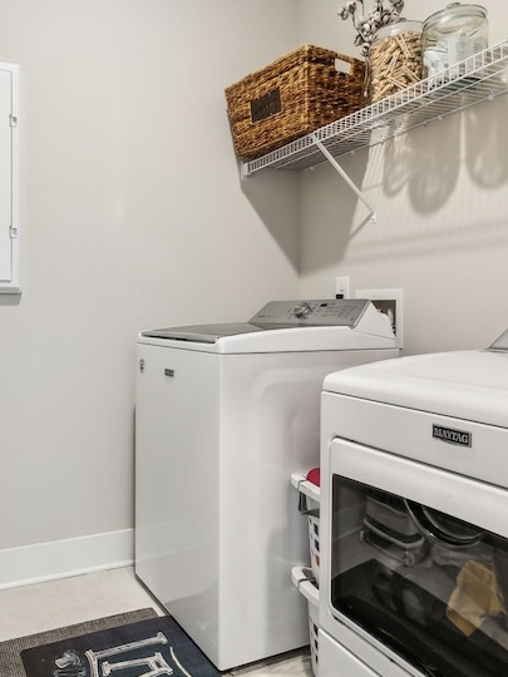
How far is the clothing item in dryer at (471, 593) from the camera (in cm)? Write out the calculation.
Endpoints: (469, 560), (469, 636)
Actual size ~ 11.9 cm
Apparent size = 636 - 560 = 76 px
Focal length ~ 610 px
Distance from the camera = focal length * actual size / apparent size = 610 * 11.9 / 76 = 95.5 cm
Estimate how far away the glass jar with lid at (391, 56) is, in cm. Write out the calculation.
Endpoints: (421, 22), (369, 102)
Actual size ~ 28.3 cm
Apparent size = sqrt((421 - 369)**2 + (102 - 22)**2) = 95 px
Distance from the camera = focal length * actual size / apparent size = 610 * 28.3 / 95 = 181.7 cm
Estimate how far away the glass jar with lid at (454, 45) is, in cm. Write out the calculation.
Endpoints: (451, 4), (451, 69)
Actual size ~ 18.0 cm
Apparent size = 69 - 4 = 65 px
Distance from the camera = focal length * actual size / apparent size = 610 * 18.0 / 65 = 168.9 cm
